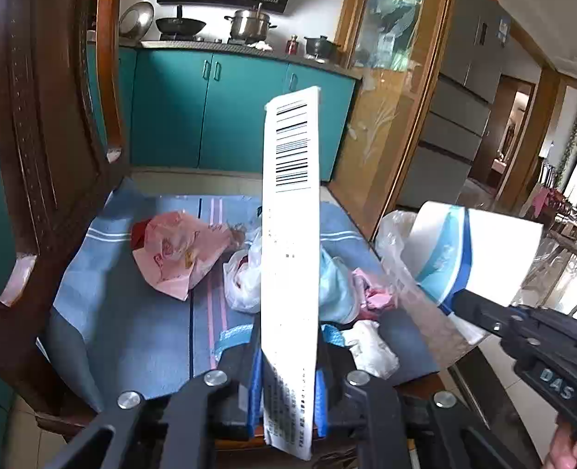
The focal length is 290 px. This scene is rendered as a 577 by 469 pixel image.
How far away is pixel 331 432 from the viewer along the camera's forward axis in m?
0.059

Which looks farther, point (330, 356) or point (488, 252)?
point (488, 252)

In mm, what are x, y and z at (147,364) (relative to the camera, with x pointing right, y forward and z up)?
(-126, 212, -114)

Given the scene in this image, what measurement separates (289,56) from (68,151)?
1442mm

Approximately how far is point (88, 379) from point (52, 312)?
0.221ft

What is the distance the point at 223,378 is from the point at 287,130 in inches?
3.11

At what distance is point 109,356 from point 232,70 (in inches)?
59.32

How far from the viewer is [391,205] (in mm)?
1276

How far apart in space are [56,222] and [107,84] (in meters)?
0.255

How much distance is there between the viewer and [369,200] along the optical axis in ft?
4.607

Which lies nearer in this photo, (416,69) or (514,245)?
(514,245)

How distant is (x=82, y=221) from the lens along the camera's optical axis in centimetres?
25.1

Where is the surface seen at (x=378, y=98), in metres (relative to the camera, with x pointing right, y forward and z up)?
(0.474, 1.330, 0.727)

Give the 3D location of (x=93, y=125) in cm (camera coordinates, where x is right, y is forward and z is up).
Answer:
(-24.0, 27.4, 14.0)

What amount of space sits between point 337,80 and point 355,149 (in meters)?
0.436

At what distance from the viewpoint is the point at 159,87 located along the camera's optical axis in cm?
127.1

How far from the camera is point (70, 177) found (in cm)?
23.1

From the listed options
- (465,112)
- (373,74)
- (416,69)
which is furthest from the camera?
(465,112)

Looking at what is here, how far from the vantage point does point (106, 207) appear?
0.374 m

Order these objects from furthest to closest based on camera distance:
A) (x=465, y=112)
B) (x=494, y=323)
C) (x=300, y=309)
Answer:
(x=465, y=112) > (x=494, y=323) > (x=300, y=309)

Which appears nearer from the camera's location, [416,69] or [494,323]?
[494,323]

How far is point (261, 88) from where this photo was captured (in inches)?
55.98

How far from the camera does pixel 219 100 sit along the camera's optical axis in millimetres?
1402
